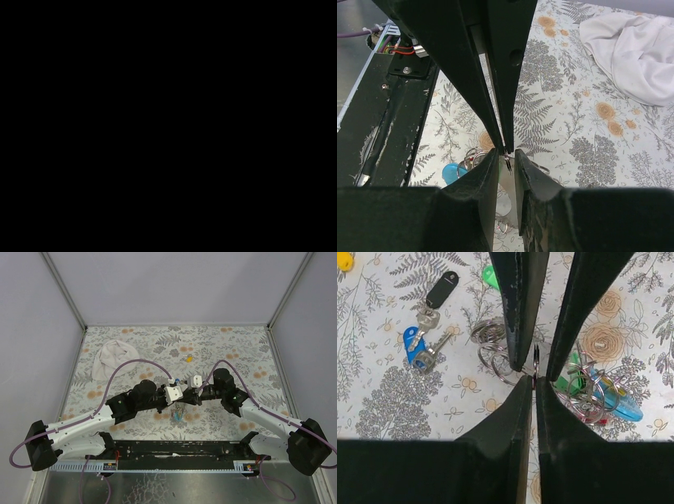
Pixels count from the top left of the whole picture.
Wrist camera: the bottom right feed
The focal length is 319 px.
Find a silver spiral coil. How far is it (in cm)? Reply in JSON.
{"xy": [491, 347], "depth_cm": 33.1}
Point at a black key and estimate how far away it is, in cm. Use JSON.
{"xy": [441, 290], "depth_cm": 35.5}
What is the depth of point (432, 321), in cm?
35.0
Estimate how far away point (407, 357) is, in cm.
34.6
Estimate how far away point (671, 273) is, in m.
0.313
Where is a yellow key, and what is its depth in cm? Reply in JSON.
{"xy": [340, 258], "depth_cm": 39.0}
